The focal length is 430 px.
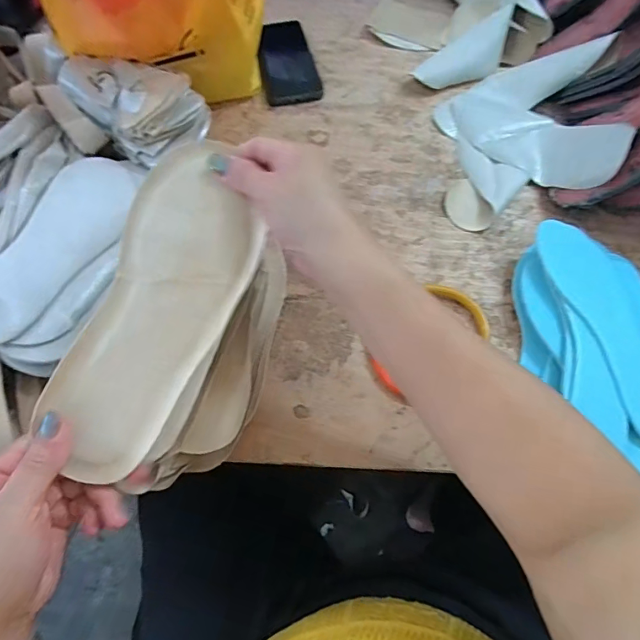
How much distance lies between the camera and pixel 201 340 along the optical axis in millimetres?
293

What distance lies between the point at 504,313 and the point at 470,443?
20.3 cm

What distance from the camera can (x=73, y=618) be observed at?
0.90 metres

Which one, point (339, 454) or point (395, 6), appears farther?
point (395, 6)

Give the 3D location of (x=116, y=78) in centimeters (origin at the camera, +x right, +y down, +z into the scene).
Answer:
(-22.0, -26.0, 46.6)

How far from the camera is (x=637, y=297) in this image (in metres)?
0.42

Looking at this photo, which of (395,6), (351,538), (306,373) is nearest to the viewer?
(306,373)

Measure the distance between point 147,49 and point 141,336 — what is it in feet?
1.12

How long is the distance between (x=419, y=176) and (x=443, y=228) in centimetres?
8.3

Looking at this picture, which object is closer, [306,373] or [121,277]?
[121,277]

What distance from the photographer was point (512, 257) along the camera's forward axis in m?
0.47

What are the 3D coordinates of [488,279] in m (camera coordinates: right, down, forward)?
(0.177, -0.043, 0.453)

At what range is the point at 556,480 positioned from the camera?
240mm

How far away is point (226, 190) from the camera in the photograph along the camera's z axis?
12.31 inches

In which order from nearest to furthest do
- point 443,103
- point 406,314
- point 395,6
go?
1. point 406,314
2. point 443,103
3. point 395,6

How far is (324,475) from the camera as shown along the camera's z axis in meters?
1.04

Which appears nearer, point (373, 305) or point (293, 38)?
point (373, 305)

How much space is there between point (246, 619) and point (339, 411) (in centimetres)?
29.7

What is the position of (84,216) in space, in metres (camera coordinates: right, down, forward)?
(-0.241, -0.106, 0.442)

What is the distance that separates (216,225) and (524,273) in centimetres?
30.2

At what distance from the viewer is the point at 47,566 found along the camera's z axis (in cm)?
25.5

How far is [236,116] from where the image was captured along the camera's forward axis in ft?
1.86

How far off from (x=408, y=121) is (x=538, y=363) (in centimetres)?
35.4
